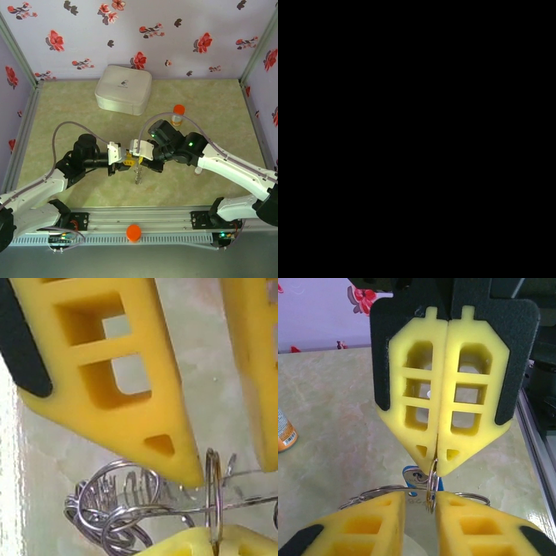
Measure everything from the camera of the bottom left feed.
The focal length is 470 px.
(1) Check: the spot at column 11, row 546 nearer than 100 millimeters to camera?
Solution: No
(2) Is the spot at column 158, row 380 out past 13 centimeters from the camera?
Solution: No
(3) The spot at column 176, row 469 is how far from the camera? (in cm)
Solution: 9.1 centimeters
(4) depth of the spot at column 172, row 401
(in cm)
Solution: 8.4 centimeters
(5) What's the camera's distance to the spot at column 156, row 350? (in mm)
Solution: 79 millimeters
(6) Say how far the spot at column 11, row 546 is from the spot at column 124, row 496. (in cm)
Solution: 6.9 centimeters
